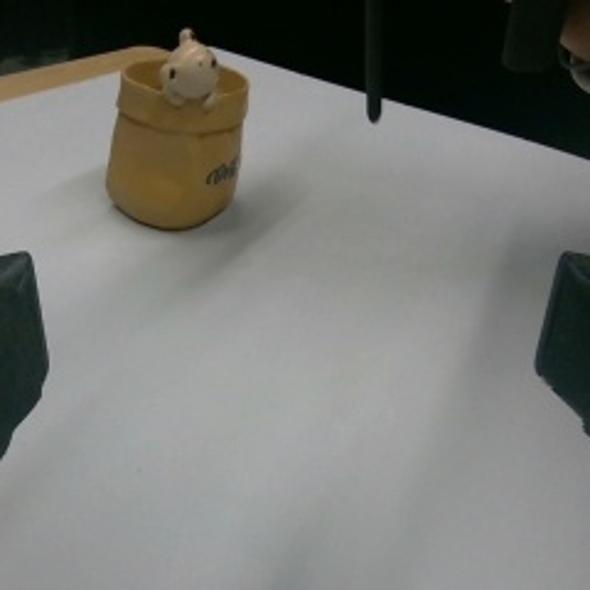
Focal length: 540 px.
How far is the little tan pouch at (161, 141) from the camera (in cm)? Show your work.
Actual size ≈ 7.1 cm
Opposite edges: (114, 134), (238, 153)
Size in the image = √((238 - 114)² + (153 - 134)²) = 125 px
Depth = focal length × actual size / size in the image = 540 × 7.1 / 125 = 30.7 cm
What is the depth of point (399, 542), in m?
0.18
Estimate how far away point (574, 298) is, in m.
0.08
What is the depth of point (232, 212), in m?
0.35
